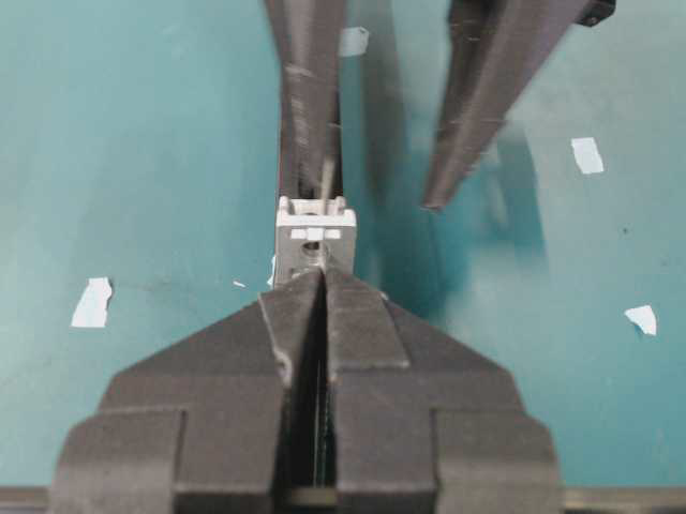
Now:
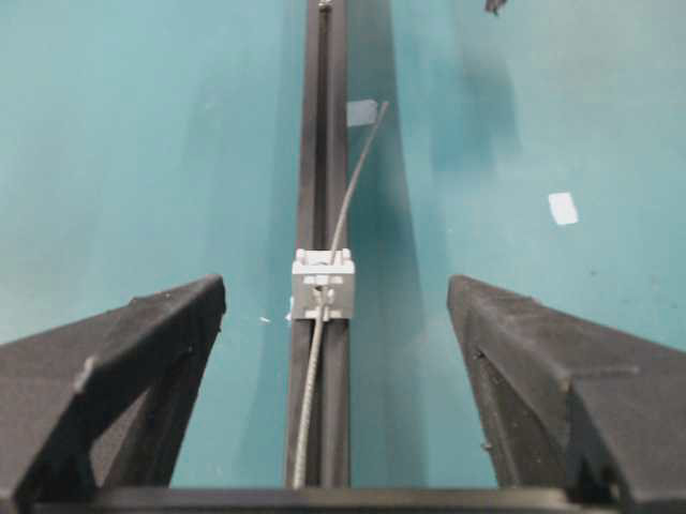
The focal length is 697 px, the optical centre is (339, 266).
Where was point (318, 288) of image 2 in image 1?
[308, 246]
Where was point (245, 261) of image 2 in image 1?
[216, 215]
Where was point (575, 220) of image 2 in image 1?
[600, 168]
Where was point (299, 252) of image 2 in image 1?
[283, 201]
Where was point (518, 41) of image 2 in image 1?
out of view
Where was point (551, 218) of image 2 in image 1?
[575, 167]
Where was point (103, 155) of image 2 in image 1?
[43, 88]
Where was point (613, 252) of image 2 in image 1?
[647, 206]
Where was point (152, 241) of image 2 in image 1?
[102, 190]
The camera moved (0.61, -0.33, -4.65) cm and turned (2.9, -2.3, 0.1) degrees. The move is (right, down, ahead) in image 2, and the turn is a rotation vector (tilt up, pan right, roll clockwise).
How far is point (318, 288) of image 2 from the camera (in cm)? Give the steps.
Same point in image 1: (308, 246)
Lens distortion: small
Without the rotation = (308, 246) rotated by (-2.9, 2.3, -0.1) degrees = (336, 281)
Disparity in x = 336 - 318 = 18 px
Pixels from centre = 336 - 339 = -3 px
Depth = (focal length * move right - pixels from centre * move ahead) / disparity = (697 * 0.61 - (-3) * (-4.65)) / 18 = (425.17 - 13.95) / 18 = 411.22 / 18 = 22.8 cm
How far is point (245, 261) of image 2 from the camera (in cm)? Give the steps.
Same point in image 1: (216, 215)
Lens distortion: small
Without the rotation = (216, 215) rotated by (-2.9, 2.3, -0.1) degrees = (245, 251)
Disparity in y = 251 - 261 = -10 px
Pixels from centre = 251 - 266 = -15 px
Depth = (focal length * move down - pixels from centre * move ahead) / disparity = (697 * (-0.33) - (-15) * (-4.65)) / (-10) = (-230.01 - 69.75) / (-10) = -299.76 / (-10) = 30.0 cm
